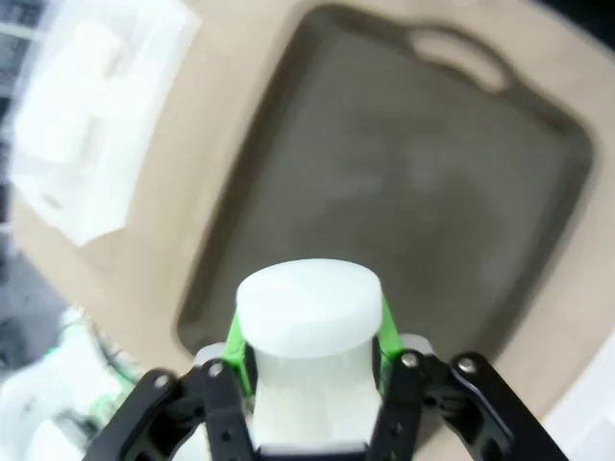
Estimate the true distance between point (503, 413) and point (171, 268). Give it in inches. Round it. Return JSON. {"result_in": 14}
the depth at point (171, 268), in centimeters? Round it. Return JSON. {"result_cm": 37}
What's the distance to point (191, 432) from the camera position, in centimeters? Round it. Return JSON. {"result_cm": 10}
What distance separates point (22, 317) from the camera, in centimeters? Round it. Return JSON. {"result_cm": 193}
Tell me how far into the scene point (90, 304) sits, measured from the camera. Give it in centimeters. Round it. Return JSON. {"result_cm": 43}
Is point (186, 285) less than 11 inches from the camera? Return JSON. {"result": false}
